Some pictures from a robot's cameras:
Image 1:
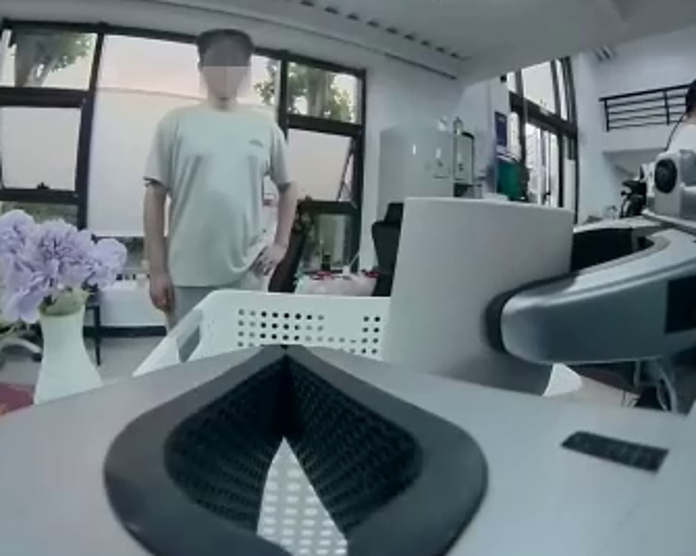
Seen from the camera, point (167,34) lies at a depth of 1.80 m.
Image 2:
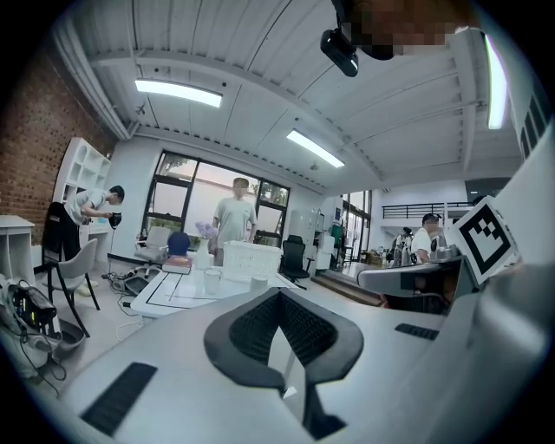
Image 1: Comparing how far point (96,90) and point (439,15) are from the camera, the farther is point (439,15).
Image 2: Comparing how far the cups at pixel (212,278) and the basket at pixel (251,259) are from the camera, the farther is the basket.
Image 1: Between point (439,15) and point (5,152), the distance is 3.98 m.
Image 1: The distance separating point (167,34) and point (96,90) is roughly 0.79 m.
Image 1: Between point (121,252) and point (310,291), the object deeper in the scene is point (310,291).
